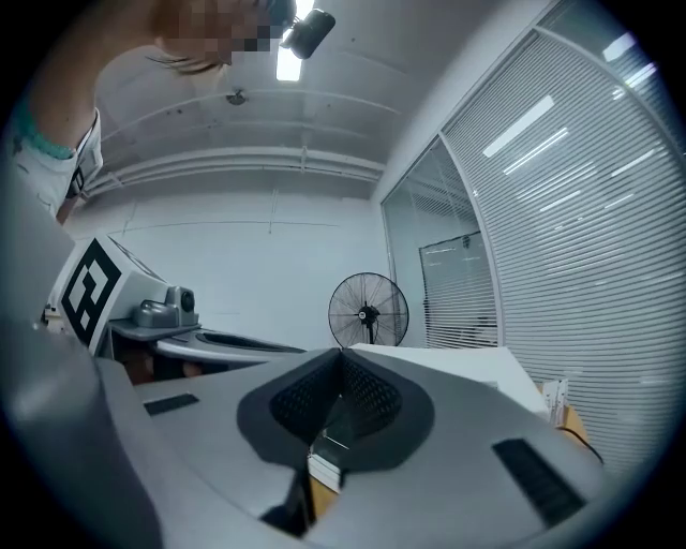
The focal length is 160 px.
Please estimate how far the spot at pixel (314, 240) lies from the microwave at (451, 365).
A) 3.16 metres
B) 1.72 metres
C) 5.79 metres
B) 1.72 metres
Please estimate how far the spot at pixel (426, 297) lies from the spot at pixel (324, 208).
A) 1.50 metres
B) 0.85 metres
A) 1.50 metres
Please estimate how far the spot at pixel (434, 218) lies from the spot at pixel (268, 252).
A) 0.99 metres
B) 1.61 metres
B) 1.61 metres
